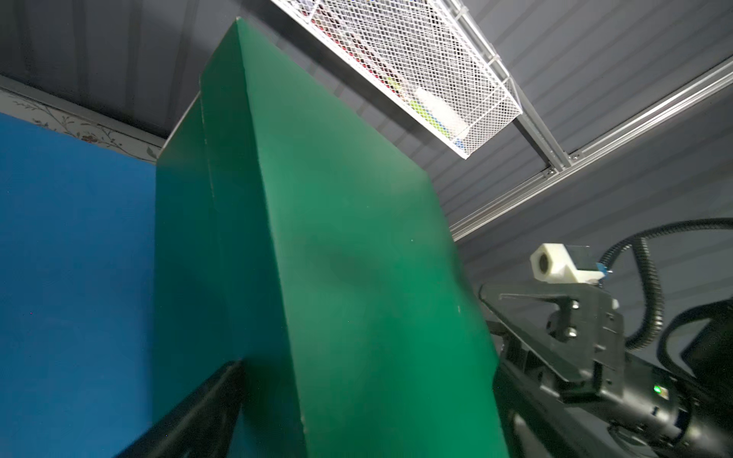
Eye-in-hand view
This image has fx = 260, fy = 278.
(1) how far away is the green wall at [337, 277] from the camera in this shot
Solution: ~10.5 centimeters.
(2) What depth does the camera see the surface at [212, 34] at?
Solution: ~37.8 centimeters.
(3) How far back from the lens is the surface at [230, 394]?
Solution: ~8.5 centimeters.
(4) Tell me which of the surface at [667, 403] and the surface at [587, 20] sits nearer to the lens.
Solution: The surface at [667, 403].
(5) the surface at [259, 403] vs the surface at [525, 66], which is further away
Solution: The surface at [525, 66].
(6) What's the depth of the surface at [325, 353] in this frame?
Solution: ~8.6 centimeters.
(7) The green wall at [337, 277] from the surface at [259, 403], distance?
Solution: ~4.6 centimeters.
